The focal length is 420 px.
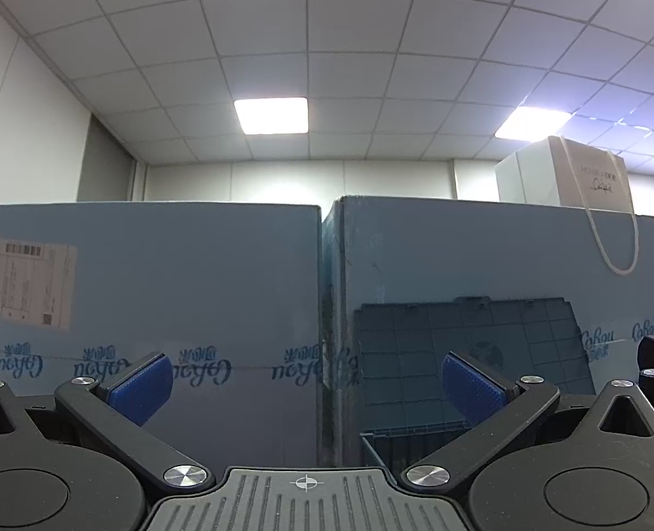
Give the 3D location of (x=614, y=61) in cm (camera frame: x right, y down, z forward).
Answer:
(212.1, -145.4, 220.7)

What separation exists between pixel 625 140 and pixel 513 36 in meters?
2.31

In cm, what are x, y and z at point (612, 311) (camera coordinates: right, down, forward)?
(29.2, 4.8, 34.9)

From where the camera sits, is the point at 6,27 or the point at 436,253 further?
the point at 6,27

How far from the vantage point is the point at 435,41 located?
7.567 ft

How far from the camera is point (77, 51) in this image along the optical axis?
2.12 meters

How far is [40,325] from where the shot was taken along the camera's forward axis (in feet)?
0.97

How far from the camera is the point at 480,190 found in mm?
4086

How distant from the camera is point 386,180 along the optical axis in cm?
414.1

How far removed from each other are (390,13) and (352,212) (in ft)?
7.40

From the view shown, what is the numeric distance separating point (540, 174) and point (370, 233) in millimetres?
232

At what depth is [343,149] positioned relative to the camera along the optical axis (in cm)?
395.7

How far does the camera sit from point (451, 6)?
1.96 metres

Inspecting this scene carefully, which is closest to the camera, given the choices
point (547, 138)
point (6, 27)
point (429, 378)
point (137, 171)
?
point (429, 378)

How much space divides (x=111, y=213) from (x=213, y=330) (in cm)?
13.6

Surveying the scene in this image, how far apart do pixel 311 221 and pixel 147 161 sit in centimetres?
430.8

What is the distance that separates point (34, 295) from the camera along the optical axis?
297 mm

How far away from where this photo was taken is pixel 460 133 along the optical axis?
11.786ft

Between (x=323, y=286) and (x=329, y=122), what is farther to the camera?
(x=329, y=122)

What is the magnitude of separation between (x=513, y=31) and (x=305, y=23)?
1.31 m

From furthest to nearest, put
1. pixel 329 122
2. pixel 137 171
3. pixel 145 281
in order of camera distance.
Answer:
pixel 137 171, pixel 329 122, pixel 145 281

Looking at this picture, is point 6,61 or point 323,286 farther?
point 6,61

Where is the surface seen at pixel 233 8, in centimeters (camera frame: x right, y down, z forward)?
(-51.4, -144.7, 196.6)
